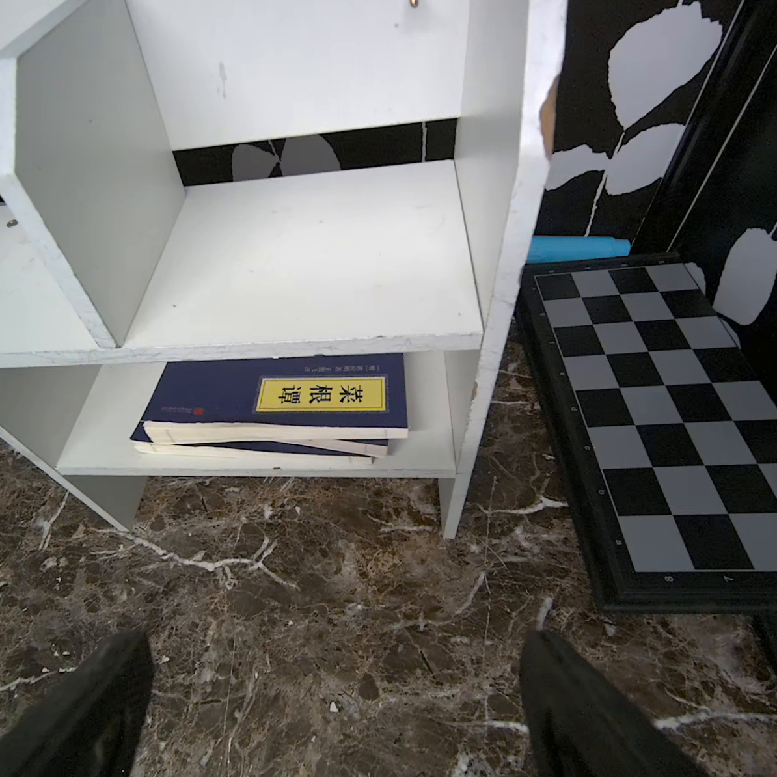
Can you tell which is nearer the fingertips, the bookshelf near (120, 274) or the checkered board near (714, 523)?
bookshelf
